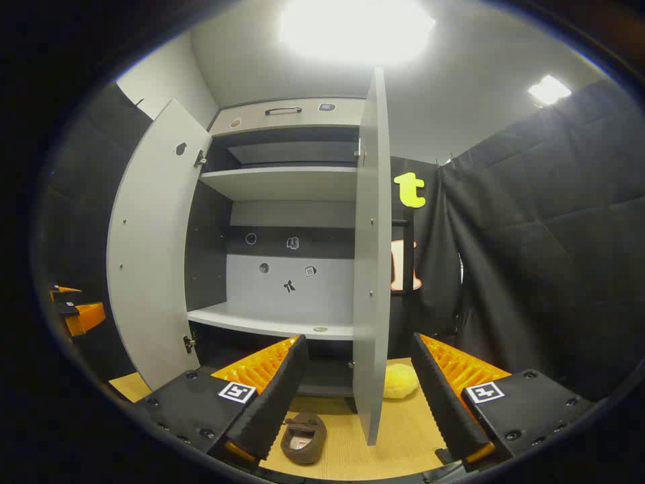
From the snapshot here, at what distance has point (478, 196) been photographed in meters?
0.92

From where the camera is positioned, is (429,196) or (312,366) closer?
(312,366)

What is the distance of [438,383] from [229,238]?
2.921 feet

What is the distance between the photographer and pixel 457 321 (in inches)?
37.95

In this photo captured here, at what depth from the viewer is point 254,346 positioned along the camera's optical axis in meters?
0.72

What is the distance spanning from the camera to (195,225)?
59.8cm

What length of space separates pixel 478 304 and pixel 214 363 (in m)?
1.17

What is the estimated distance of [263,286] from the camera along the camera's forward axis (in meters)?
0.81

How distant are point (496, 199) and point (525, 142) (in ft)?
1.30

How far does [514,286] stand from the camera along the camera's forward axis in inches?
23.79

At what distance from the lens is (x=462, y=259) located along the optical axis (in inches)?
39.54

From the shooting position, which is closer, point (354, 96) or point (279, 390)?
point (279, 390)

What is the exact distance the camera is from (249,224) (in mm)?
847

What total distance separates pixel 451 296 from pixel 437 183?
2.888 ft

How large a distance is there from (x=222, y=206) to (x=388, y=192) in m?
0.73

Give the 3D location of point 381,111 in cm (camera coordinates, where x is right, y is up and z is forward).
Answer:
(7.4, 21.3, 24.7)

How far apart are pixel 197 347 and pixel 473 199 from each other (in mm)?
1456

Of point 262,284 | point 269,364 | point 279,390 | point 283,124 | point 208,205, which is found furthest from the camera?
point 262,284

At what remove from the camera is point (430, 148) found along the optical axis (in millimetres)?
1349

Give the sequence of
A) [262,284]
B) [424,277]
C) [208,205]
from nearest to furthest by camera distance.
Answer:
[208,205] < [262,284] < [424,277]

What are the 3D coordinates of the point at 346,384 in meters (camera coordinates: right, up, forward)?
(0.044, -0.443, 0.467)

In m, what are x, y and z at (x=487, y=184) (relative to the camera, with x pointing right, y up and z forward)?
(0.853, 0.362, 0.854)

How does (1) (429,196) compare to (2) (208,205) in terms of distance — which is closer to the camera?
(2) (208,205)
